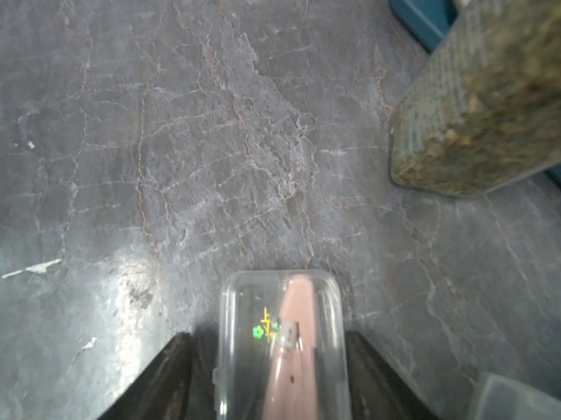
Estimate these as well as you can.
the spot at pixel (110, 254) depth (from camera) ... 10.3 cm
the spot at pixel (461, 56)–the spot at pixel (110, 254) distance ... 14.9 cm
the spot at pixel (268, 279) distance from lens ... 10.4 cm
